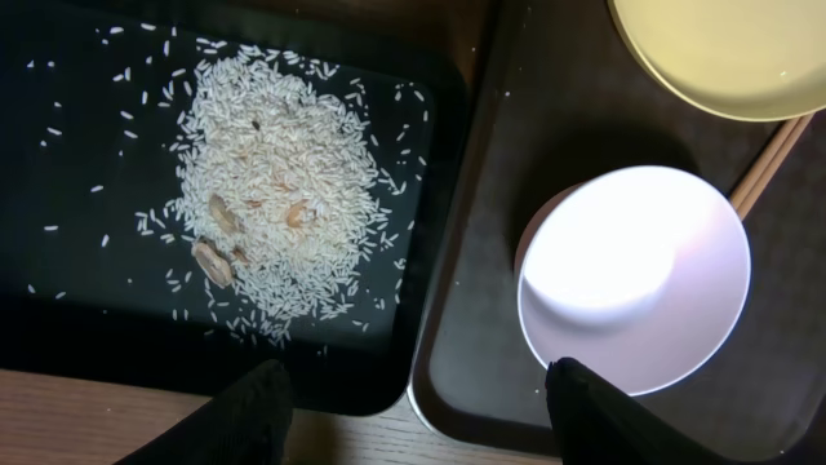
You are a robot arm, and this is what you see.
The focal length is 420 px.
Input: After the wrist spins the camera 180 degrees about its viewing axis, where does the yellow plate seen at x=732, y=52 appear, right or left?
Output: left
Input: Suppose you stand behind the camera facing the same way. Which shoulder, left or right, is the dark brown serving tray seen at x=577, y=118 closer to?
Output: right
